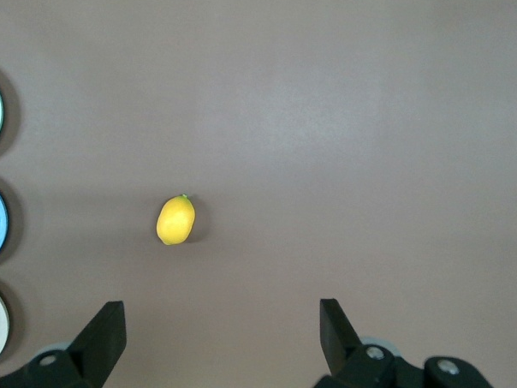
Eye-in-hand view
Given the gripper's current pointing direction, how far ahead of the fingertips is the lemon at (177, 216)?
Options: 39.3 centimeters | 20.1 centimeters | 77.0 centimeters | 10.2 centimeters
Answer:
39.3 centimeters
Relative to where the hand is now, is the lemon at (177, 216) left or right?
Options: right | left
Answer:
left
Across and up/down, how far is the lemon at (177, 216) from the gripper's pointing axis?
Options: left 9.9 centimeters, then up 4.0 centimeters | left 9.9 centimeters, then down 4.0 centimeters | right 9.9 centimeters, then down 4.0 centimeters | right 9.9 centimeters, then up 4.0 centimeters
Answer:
left 9.9 centimeters, then down 4.0 centimeters
